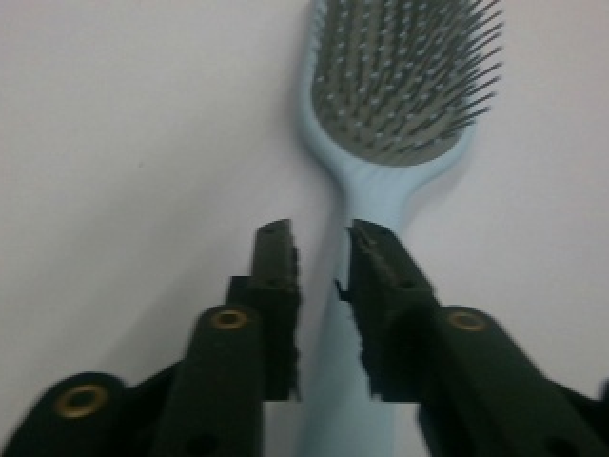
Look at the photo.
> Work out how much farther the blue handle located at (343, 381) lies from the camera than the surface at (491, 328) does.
Approx. 44 mm.
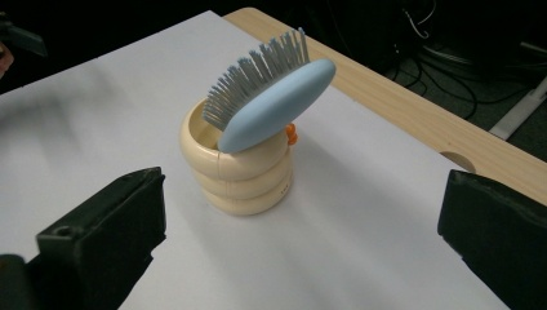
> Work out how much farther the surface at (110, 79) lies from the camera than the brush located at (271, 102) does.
Approx. 333 mm.
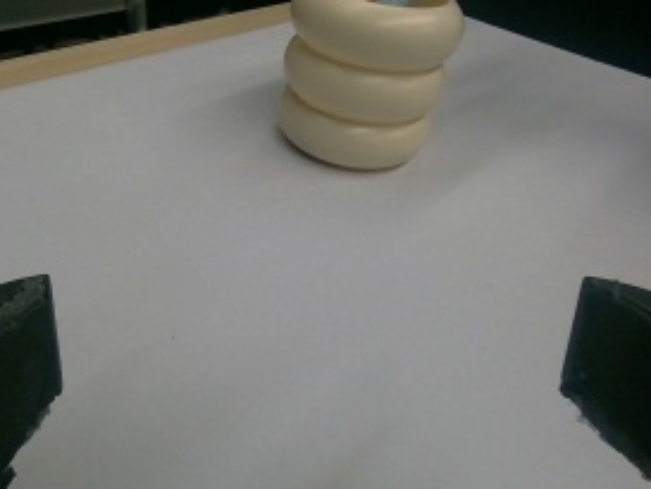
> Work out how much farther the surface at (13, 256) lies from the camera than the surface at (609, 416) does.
Approx. 150 mm.
